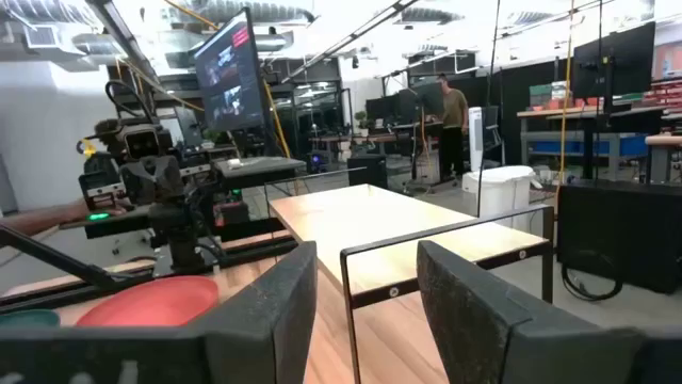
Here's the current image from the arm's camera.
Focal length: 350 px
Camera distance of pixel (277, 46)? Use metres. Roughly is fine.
4.94 m
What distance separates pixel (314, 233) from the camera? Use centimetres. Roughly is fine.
41 cm
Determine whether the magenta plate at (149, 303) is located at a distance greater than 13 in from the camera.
yes
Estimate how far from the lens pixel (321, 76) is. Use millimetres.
5191 mm
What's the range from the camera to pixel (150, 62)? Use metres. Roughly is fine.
4.63 m
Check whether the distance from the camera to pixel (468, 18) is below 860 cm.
yes
